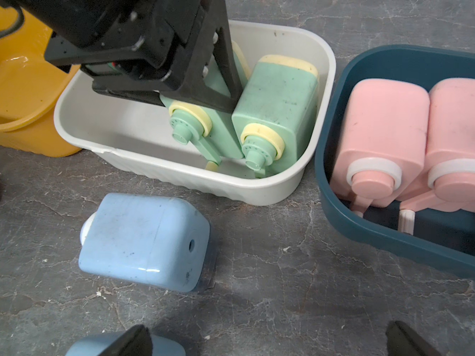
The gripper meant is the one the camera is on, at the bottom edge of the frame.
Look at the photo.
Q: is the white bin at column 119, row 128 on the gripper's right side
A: no
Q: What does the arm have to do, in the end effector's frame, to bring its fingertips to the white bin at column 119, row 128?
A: left 18.0 cm, then up 3.8 cm, then forward 23.6 cm
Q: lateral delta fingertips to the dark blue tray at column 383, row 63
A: right 10.5 cm
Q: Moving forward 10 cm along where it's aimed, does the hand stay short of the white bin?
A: yes
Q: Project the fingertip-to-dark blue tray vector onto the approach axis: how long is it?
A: 18.7 cm
